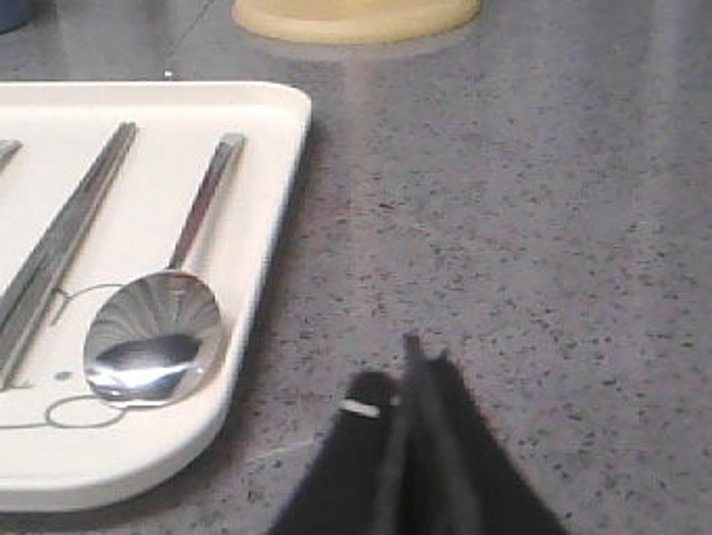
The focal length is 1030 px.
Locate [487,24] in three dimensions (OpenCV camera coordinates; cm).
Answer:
(7.6, -13.9, 57.8)

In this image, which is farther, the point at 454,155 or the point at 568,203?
the point at 454,155

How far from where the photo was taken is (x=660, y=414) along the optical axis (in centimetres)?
26.5

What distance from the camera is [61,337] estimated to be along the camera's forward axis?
0.309m

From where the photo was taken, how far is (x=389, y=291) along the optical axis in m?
0.324

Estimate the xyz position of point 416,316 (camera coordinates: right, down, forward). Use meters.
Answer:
(0.018, 0.015, 0.310)

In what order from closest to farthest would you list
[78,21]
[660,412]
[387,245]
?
[660,412]
[387,245]
[78,21]

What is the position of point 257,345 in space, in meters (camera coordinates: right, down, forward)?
(-0.028, 0.022, 0.302)

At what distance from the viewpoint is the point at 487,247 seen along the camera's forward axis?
0.345 m

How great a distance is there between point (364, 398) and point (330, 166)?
0.300m

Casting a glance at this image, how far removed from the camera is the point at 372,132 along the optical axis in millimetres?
441

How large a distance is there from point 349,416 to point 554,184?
0.297m

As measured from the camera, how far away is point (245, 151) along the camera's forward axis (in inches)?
16.66

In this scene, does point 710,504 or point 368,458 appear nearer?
point 368,458

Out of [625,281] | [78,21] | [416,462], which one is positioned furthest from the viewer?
[78,21]

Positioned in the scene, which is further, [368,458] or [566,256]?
[566,256]

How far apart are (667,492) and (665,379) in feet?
0.145

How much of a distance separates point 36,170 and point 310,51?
0.184m

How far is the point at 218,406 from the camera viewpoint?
0.832 ft

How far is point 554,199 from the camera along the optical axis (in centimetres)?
37.6

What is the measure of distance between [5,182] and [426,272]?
18.0cm

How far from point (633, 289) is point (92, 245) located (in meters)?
0.181

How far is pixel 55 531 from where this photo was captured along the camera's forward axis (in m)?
0.240
